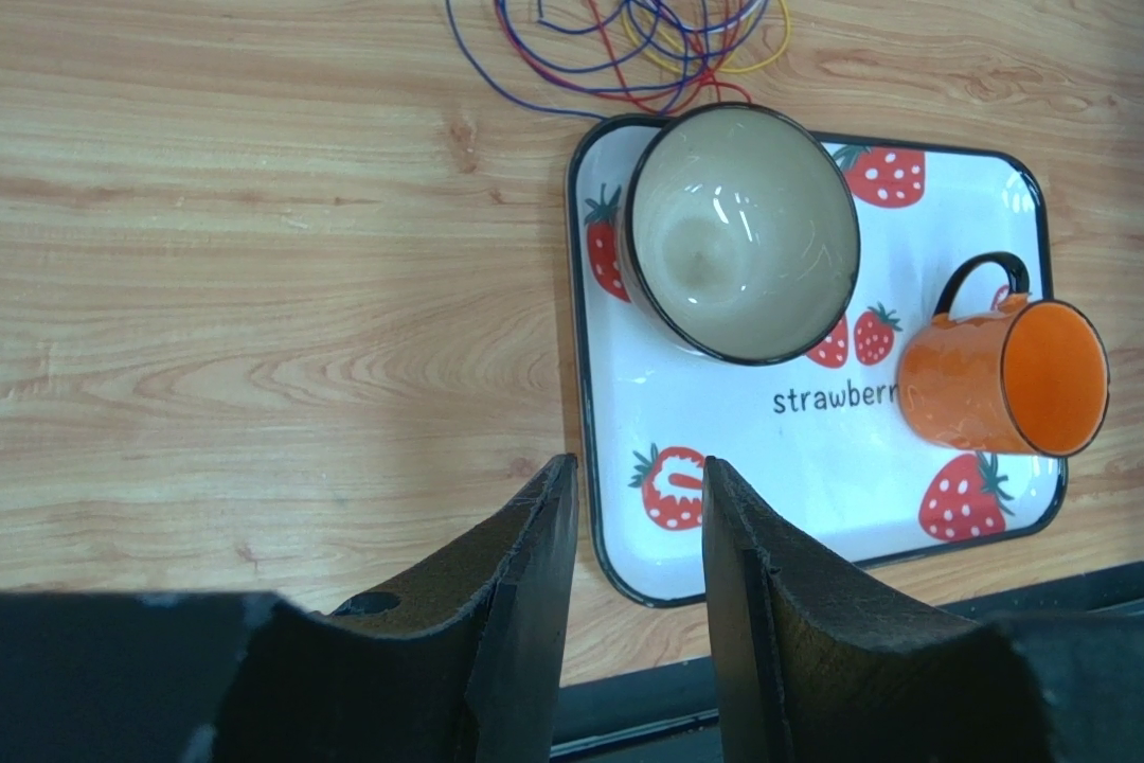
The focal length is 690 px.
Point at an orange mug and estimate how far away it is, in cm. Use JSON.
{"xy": [1002, 369], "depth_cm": 36.8}
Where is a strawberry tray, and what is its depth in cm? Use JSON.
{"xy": [894, 496], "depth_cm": 44.3}
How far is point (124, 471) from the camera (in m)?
0.29
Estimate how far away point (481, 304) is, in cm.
35.2
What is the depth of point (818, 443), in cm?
42.3
